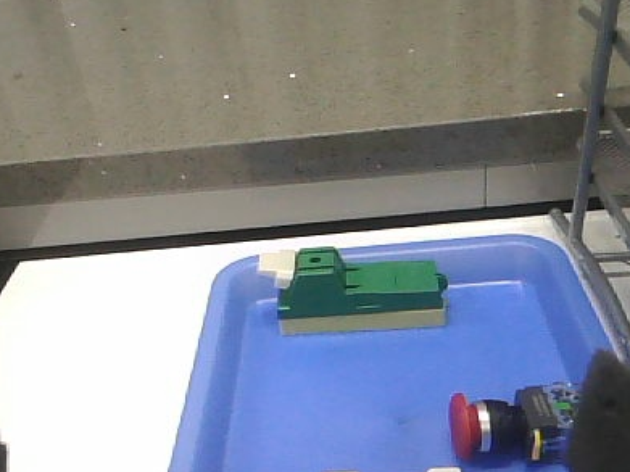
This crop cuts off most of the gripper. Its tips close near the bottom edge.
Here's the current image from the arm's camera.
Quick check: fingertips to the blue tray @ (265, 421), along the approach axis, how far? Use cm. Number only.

32.4

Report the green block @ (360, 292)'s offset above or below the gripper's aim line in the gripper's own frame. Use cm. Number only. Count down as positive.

15.1

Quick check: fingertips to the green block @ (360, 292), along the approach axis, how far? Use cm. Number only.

39.9

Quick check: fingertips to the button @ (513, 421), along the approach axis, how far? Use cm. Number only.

27.0

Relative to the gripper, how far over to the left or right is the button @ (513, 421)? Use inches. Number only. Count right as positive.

4.8

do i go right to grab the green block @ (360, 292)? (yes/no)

Yes

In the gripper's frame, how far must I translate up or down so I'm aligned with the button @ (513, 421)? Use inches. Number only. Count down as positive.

6.7

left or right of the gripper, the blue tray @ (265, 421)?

left

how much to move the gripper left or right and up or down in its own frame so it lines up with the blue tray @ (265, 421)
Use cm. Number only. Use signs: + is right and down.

[-1.4, 20.5]

